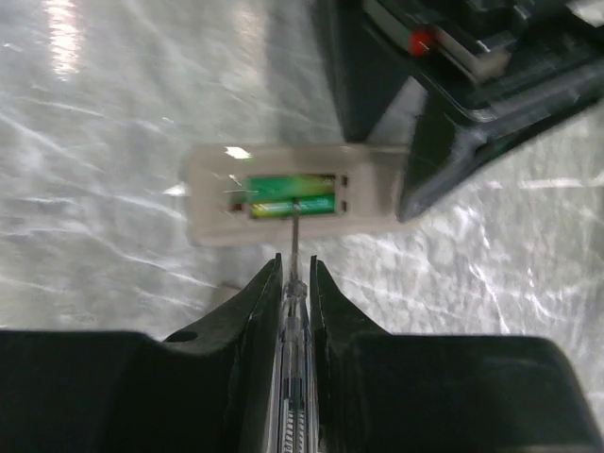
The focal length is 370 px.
Seen from the camera, the spot at (x=115, y=325) lies at a depth of 19.2 cm.
As far as I can tell, the spot at (x=383, y=367) is 3.3 cm from the camera.
The distance from the camera to the spot at (x=231, y=123) is 18.4 cm.
As the crow flies, the spot at (x=231, y=123) to the spot at (x=561, y=214) is 25.0 cm.
Comparing the spot at (x=283, y=238) and the spot at (x=561, y=214), the smaller distance from the camera belongs to the spot at (x=283, y=238).
Of the spot at (x=544, y=102) and the spot at (x=192, y=222), the one sitting further away is the spot at (x=192, y=222).
